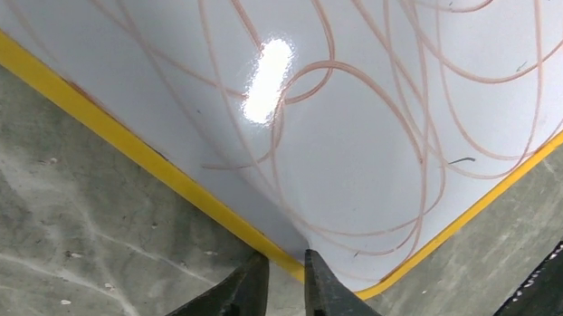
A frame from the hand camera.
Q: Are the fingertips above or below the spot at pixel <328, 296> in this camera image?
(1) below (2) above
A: 2
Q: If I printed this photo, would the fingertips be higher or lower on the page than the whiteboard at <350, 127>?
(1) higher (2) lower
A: 2
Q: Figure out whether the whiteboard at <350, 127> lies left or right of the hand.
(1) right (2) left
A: 1
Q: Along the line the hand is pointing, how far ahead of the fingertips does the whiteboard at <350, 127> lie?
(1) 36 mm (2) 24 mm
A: 2
